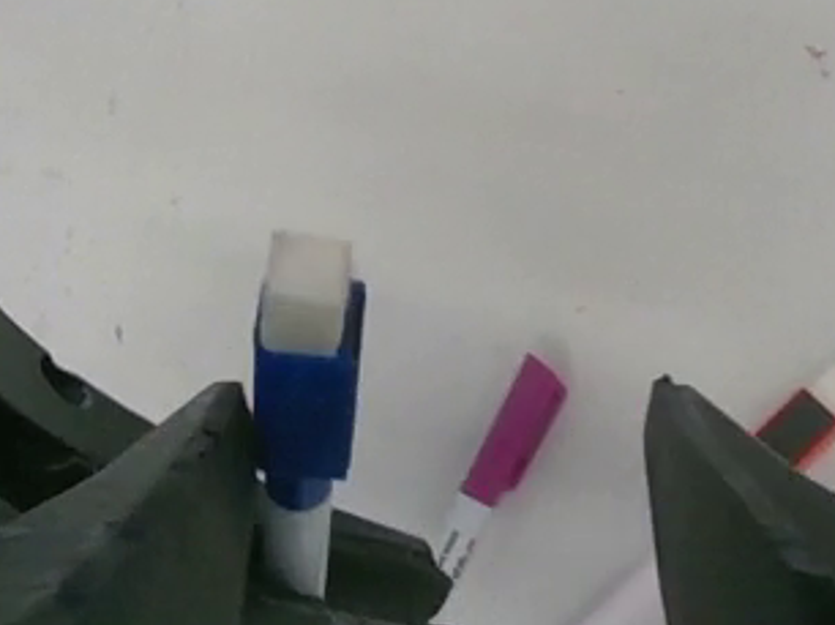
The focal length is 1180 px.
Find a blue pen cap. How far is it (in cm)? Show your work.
Position in the image: (304, 383)
Endpoints: (255, 395), (356, 395)
Apparent span = 356 - 255 = 101 px
Real span: about 1.2 cm
Depth = focal length * real span / apparent span = 1180 * 1.2 / 101 = 14.0 cm
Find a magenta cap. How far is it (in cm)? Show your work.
Position in the image: (536, 391)
Endpoints: (482, 503), (550, 367)
Apparent span = sqrt((550 - 482)^2 + (503 - 367)^2) = 152 px
Real span: about 4.1 cm
Depth = focal length * real span / apparent span = 1180 * 4.1 / 152 = 31.8 cm
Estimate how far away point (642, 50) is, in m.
0.357
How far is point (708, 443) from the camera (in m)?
0.120
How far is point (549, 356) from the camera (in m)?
0.333
